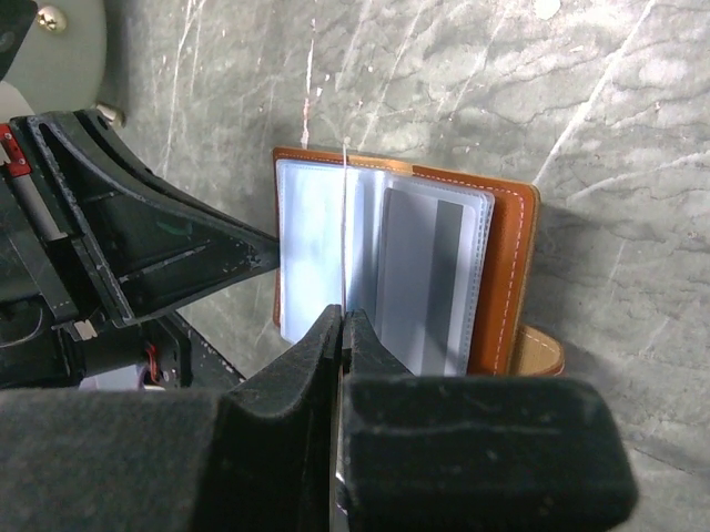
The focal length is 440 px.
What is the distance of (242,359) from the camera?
310 mm

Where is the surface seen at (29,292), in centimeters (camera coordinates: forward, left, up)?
(19.6, 15.1, -1.3)

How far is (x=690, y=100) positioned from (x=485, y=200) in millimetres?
56

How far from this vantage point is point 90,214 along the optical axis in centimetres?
19.3

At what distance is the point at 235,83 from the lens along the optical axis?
26.6 cm

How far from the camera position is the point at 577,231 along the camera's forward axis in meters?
0.132

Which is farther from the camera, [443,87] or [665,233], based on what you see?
[443,87]

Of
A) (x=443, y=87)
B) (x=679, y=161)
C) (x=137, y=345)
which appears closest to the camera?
(x=679, y=161)

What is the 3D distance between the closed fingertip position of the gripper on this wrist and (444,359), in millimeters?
39

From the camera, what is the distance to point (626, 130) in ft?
0.392

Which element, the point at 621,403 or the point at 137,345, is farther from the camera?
the point at 137,345

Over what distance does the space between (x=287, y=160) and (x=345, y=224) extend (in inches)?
2.04

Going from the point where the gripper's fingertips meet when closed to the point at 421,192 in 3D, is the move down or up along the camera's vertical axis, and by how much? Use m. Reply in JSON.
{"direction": "up", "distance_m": 0.042}

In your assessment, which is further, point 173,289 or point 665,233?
point 173,289

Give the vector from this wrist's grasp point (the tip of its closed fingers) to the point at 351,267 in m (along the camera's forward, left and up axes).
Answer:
(0.042, 0.002, 0.015)

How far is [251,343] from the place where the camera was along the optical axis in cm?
29.7

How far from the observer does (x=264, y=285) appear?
10.78 inches

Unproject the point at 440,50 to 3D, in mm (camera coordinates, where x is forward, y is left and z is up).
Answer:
(159, -28, 78)

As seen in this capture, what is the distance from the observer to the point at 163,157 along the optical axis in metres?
0.368

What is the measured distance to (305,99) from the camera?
0.720ft

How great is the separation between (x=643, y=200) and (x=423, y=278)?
73 mm

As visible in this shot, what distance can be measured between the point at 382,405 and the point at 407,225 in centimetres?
13.4

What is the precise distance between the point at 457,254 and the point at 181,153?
274mm

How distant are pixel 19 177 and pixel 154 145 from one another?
0.221 metres

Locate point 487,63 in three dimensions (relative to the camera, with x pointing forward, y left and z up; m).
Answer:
(0.146, -0.042, 0.067)

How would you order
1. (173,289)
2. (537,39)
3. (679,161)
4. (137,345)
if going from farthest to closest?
(137,345), (173,289), (537,39), (679,161)

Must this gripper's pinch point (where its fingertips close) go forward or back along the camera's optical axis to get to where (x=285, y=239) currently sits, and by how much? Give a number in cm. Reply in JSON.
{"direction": "forward", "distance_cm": 7.4}
